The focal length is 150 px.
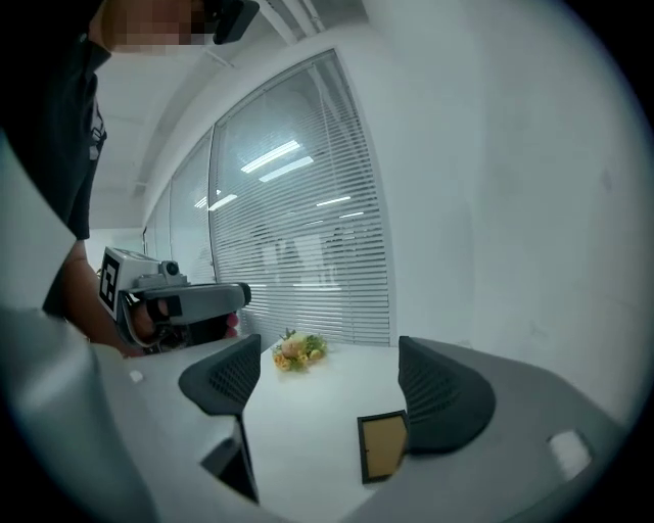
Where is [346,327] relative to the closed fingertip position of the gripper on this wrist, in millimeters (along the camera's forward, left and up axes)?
(530, -92, -238)

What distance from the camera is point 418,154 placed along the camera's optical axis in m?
0.45

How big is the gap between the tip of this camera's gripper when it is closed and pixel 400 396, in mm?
417

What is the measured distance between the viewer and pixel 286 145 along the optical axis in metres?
0.66

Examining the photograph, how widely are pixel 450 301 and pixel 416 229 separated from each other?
287 mm

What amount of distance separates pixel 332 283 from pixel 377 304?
0.663ft

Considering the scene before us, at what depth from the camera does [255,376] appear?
7.2 centimetres

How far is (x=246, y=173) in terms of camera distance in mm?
776

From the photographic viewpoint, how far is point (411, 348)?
69 mm

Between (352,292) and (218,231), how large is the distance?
3.152 ft

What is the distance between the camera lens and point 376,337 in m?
0.59

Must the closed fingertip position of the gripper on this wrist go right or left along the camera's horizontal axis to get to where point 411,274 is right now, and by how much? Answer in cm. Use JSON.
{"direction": "right", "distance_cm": 30.3}

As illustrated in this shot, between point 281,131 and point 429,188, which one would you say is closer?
point 429,188

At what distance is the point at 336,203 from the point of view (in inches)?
23.50

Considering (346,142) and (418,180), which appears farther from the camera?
(346,142)

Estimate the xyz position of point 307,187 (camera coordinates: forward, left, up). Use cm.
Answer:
(63.8, 8.8, 32.0)

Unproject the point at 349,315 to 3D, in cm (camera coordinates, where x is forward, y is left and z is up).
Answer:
(62.7, -9.6, -23.1)

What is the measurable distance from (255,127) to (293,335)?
117.8 cm

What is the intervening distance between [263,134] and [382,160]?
0.71 m

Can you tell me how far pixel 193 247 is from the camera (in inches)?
43.02

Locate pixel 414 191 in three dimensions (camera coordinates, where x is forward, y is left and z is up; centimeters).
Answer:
(47.2, -30.3, 24.0)

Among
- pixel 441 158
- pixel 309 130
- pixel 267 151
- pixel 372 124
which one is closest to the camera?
pixel 441 158

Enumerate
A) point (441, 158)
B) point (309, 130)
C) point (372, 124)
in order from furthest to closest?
point (309, 130), point (372, 124), point (441, 158)

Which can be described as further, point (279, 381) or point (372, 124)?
point (372, 124)

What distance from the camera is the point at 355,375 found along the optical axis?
1.392 ft

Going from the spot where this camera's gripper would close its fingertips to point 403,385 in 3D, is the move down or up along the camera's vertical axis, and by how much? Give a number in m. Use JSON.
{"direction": "down", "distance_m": 0.021}

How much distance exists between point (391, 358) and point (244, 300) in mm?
557
